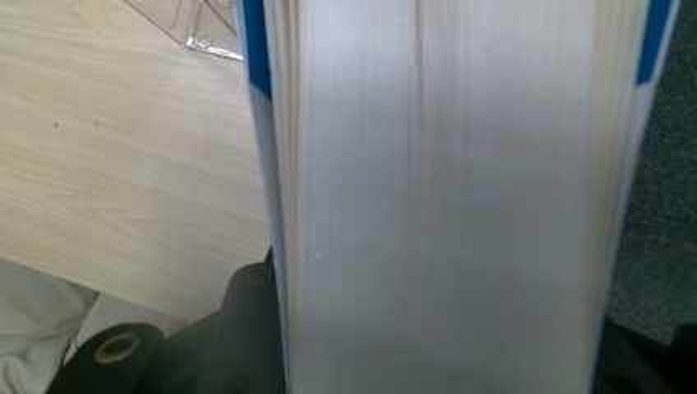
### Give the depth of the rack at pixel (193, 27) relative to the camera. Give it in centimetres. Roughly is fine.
The camera is 32 cm from the rack at pixel (193, 27).

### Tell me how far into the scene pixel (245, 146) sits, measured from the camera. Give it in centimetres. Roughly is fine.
I'd estimate 32 cm.

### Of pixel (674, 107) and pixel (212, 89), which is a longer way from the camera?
It's pixel (674, 107).

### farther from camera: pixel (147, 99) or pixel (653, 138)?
Pixel (653, 138) is the farther one.

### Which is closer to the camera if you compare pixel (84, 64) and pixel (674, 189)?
I'd say pixel (84, 64).

